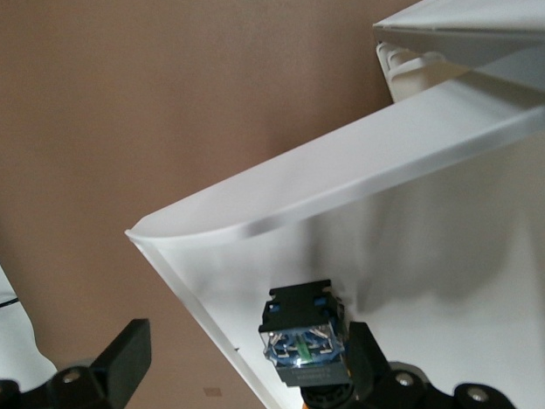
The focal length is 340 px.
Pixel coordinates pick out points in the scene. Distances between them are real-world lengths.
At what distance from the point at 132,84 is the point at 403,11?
265mm

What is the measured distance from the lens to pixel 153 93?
34.8 centimetres

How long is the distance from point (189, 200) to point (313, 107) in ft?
0.722

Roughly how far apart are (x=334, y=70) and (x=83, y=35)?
0.814ft

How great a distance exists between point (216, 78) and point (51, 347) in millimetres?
537

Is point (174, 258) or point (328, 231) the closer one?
point (328, 231)

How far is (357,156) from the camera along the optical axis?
0.307ft

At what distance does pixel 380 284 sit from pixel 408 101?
0.085m

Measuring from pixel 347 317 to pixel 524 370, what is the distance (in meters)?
0.097

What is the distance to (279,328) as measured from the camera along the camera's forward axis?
0.149 meters

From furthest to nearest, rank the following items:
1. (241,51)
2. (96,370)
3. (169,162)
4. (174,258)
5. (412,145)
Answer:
(169,162) → (241,51) → (174,258) → (96,370) → (412,145)

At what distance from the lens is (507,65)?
7.5 centimetres

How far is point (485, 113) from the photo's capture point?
77 mm

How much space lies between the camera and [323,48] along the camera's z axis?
30.8cm

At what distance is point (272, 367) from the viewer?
20.2 centimetres

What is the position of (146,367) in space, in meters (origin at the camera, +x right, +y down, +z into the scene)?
(-0.055, 0.071, 0.147)

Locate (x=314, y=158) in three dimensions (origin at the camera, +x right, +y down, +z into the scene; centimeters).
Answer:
(1.4, -1.5, 11.2)

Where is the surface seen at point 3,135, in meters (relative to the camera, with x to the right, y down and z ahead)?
(-0.313, -0.081, 0.392)

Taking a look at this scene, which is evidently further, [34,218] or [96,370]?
[34,218]

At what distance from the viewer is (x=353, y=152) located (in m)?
0.098

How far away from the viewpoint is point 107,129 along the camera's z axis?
37.2 centimetres

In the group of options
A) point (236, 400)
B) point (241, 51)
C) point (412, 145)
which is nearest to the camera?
point (412, 145)

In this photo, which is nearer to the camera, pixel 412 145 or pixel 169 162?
pixel 412 145
